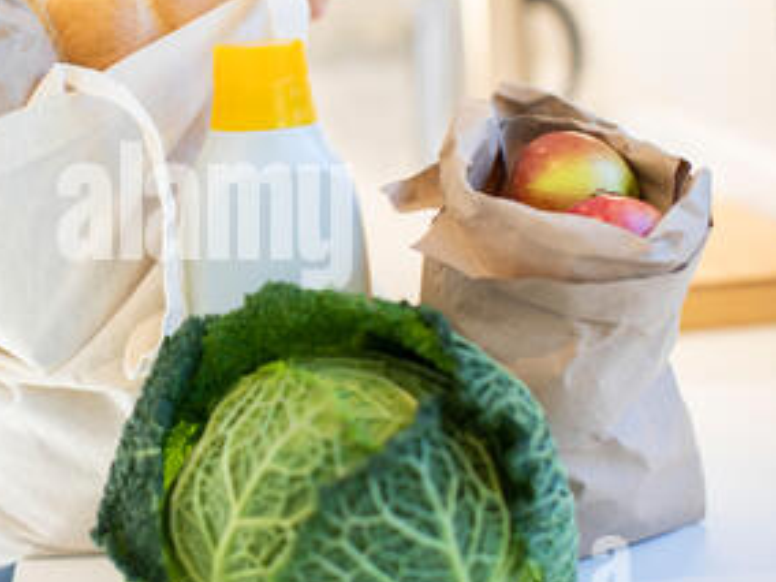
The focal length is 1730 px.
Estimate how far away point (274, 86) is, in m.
0.96
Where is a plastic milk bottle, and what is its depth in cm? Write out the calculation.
Pixel: (266, 187)
Edges: (260, 45), (271, 280)
Size in the image = sqrt((271 - 260)**2 + (280 - 45)**2) = 235 px
Actual size ~ 13.1 cm
Distance = focal length * actual size / size in the image = 1730 * 13.1 / 235 = 96.4 cm
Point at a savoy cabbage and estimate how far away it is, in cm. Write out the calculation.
Pixel: (337, 476)
Edges: (118, 454), (572, 504)
Size in the image = sqrt((572 - 118)**2 + (504 - 454)**2) = 457 px
Actual size ~ 21.6 cm
Distance = focal length * actual size / size in the image = 1730 * 21.6 / 457 = 81.8 cm
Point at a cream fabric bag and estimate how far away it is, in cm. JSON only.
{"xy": [36, 296], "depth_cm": 97.4}
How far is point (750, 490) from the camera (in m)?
1.07
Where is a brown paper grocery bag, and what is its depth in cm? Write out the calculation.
Pixel: (572, 304)
Edges: (485, 102), (670, 528)
Size in the image = sqrt((670 - 485)**2 + (528 - 102)**2) = 464 px
Actual size ~ 25.2 cm
Distance = focal length * actual size / size in the image = 1730 * 25.2 / 464 = 94.0 cm
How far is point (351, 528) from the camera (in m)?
0.78
